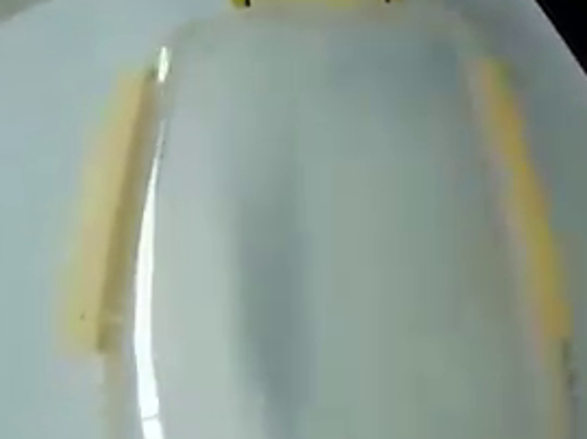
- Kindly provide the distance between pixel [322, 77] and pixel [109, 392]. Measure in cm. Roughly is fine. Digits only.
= 19
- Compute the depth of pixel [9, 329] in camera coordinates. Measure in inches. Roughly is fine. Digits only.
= 10
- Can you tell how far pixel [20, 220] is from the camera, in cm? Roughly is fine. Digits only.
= 28
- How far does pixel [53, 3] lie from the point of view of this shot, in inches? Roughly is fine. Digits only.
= 16
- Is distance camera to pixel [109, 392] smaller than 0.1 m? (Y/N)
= N
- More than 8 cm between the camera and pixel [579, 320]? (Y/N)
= Y
